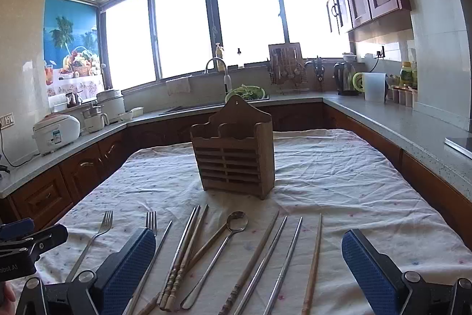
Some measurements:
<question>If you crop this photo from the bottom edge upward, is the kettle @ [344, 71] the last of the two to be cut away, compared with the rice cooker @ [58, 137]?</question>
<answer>yes</answer>
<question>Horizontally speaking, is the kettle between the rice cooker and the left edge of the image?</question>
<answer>no</answer>
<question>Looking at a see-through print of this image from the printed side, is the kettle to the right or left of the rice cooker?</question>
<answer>right</answer>
